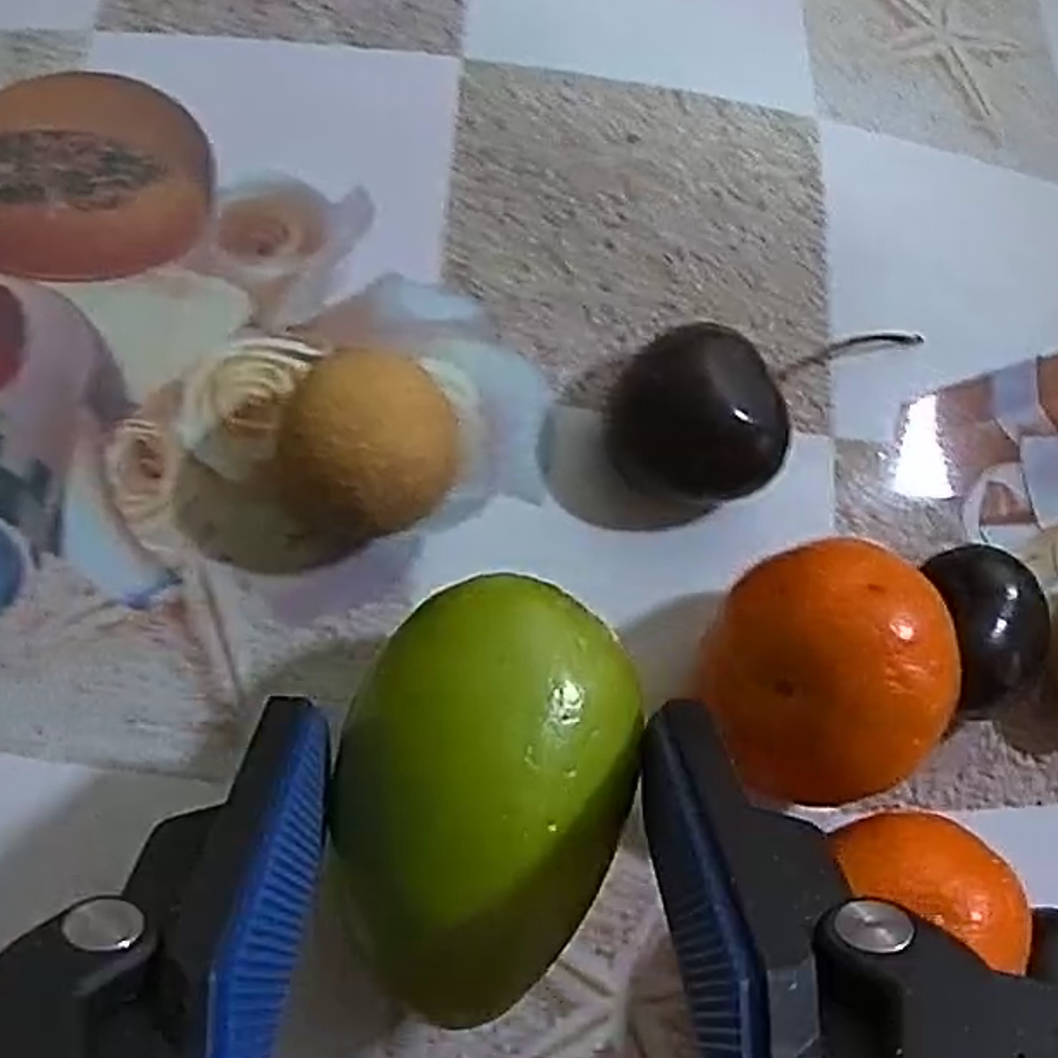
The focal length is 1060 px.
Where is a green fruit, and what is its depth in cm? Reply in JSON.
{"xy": [488, 745], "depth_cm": 11.4}
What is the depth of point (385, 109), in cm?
17.5
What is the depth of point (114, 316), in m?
0.160
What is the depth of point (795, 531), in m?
0.165
